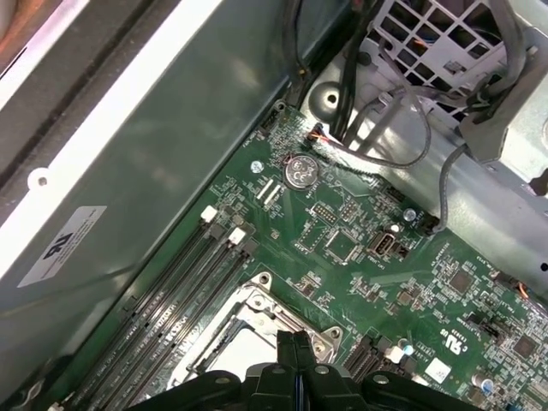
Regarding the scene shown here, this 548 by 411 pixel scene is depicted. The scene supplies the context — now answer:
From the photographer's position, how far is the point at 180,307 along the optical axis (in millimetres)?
207

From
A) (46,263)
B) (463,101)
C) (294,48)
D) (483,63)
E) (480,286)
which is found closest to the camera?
(46,263)

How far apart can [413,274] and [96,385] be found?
20.8 centimetres

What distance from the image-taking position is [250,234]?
0.210 m

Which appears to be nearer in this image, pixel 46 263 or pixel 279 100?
pixel 46 263

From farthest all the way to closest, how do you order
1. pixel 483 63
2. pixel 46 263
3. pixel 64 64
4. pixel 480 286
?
pixel 480 286
pixel 483 63
pixel 46 263
pixel 64 64

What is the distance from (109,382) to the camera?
20.6 cm

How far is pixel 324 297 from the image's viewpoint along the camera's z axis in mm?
211

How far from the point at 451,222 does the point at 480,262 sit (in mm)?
31

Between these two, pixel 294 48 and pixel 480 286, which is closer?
pixel 294 48

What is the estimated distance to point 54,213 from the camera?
0.064 m

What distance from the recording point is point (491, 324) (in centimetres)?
21.0

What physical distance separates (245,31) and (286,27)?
0.023 meters

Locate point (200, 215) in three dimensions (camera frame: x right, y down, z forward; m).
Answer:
(-0.045, 0.004, 0.209)

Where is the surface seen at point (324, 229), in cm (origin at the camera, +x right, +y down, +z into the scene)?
(3.1, 1.3, 21.3)

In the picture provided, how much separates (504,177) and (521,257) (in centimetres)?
12.4

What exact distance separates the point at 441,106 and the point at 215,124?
156 millimetres

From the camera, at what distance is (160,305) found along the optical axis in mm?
207

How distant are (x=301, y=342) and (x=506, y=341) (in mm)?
161

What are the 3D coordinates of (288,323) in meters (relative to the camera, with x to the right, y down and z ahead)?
(0.008, 0.069, 0.204)

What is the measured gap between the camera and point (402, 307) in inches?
8.36

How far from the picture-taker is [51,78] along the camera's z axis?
6.0 centimetres

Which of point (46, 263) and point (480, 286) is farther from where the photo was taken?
point (480, 286)
